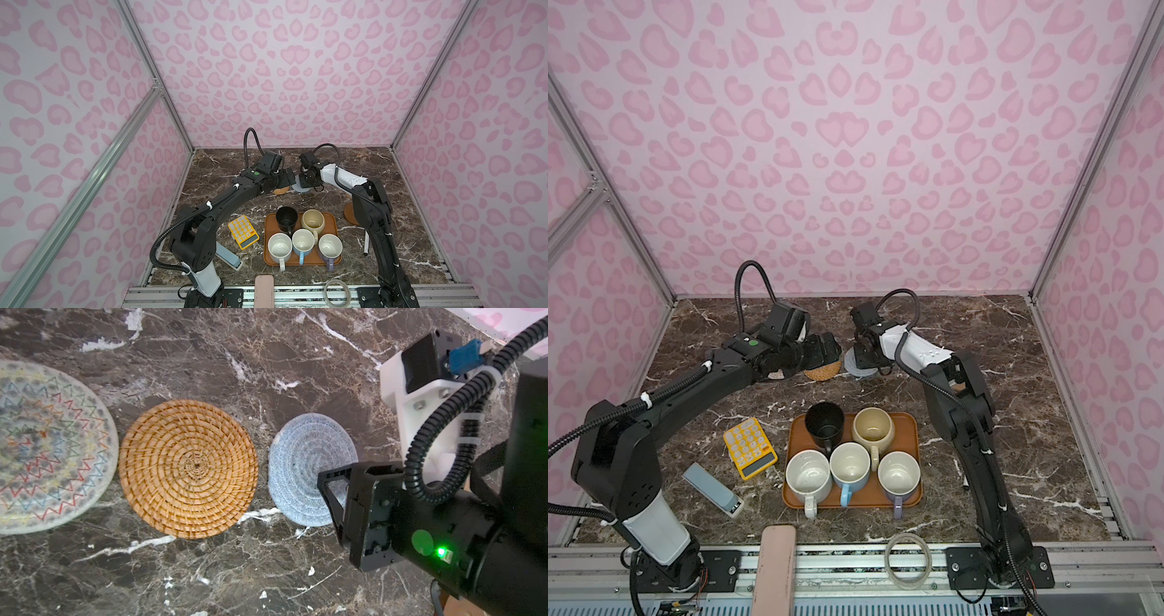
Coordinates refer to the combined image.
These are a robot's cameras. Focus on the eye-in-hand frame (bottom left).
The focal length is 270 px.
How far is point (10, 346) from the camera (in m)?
0.180
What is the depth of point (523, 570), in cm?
12.4
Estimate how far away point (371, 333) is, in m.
0.328
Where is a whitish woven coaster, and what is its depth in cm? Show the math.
Location: (13, 445)
Opposite edges: (22, 361), (22, 533)
Span in pixels = 533 − 361 = 172 px
Real span ≈ 10.5 cm
Distance from the camera = focal length × real span / span in pixels = 270 × 10.5 / 172 = 16.5 cm
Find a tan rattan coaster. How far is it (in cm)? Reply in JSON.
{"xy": [189, 468], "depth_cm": 22.1}
